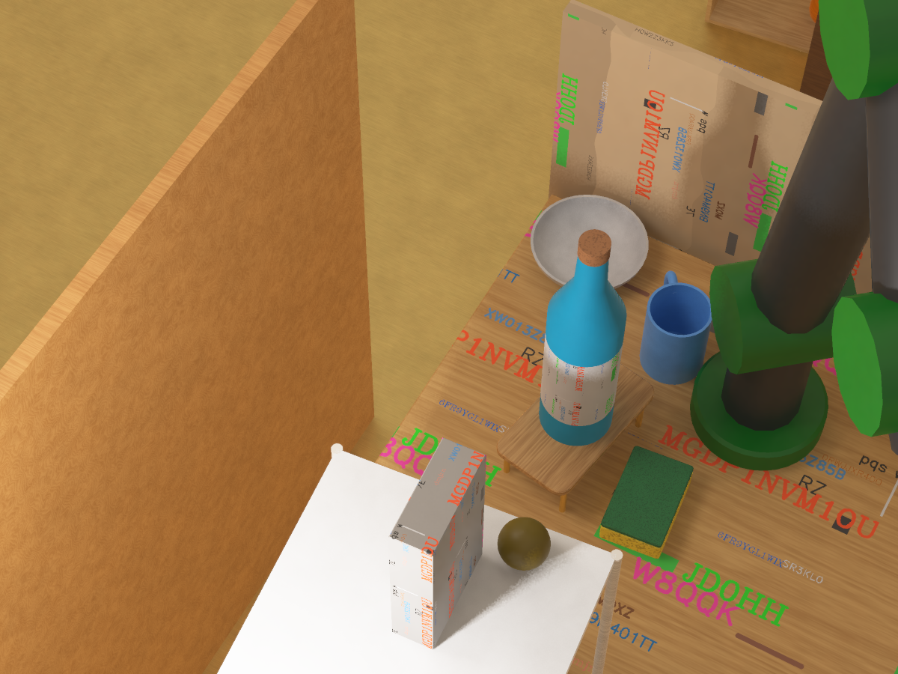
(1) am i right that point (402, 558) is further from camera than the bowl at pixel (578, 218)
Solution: Nope.
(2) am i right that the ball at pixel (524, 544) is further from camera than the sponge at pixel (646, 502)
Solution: Nope.
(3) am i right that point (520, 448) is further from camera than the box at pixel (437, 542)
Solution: Yep.
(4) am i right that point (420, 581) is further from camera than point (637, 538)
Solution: Nope.
